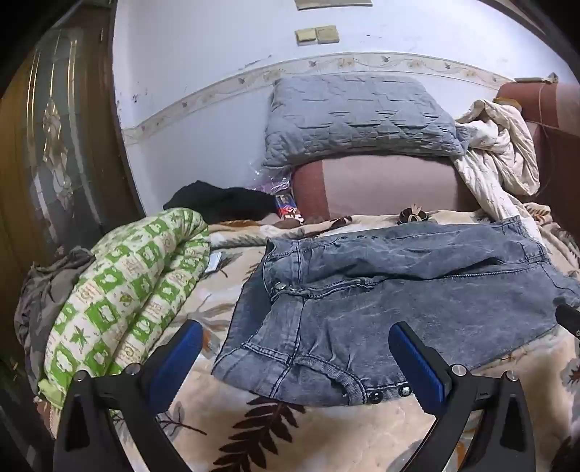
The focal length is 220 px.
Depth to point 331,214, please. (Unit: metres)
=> That's 0.624m.
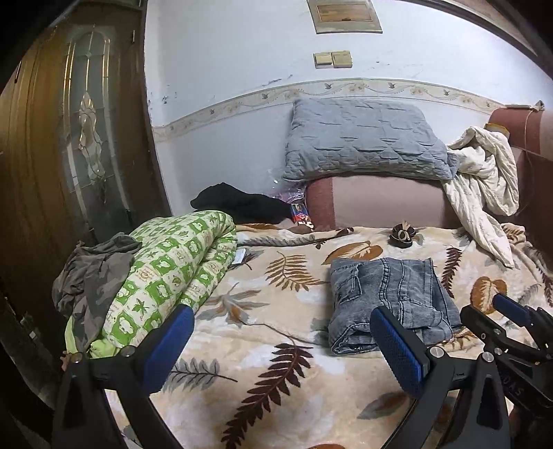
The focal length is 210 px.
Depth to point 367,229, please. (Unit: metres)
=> That's 0.638m.
